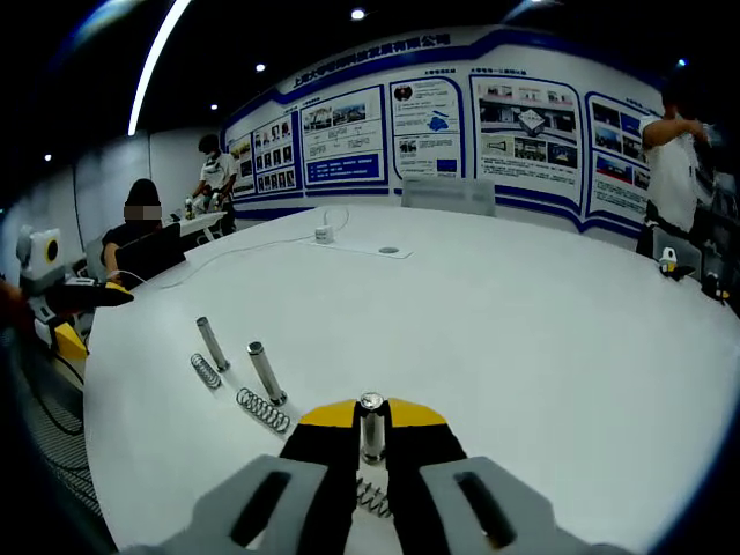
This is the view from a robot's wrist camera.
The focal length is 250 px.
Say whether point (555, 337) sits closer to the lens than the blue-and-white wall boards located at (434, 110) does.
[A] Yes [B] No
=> [A] Yes
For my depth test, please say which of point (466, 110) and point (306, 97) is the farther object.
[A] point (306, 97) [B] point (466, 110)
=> [A] point (306, 97)
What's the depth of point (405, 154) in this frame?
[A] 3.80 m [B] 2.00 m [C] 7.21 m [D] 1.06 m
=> [B] 2.00 m
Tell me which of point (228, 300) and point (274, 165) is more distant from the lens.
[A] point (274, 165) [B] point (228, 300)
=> [A] point (274, 165)
